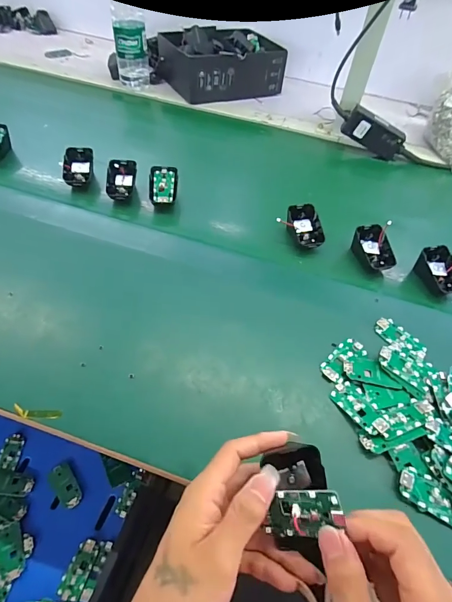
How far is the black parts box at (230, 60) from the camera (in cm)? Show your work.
Edge pixels: (157, 66), (286, 62)
True span ≈ 29.5 cm
Span in pixels = √((286 − 157)² + (66 − 62)²) = 129 px
Focal length ≈ 370 px
Distance from the camera = focal length × true span ÷ span in pixels = 370 × 29.5 ÷ 129 = 84.6 cm
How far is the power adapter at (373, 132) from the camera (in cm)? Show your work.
Edge pixels: (348, 117), (400, 151)
True span ≈ 11.8 cm
Span in pixels = √((400 − 348)² + (151 − 117)²) = 62 px
Distance from the camera = focal length × true span ÷ span in pixels = 370 × 11.8 ÷ 62 = 70.4 cm
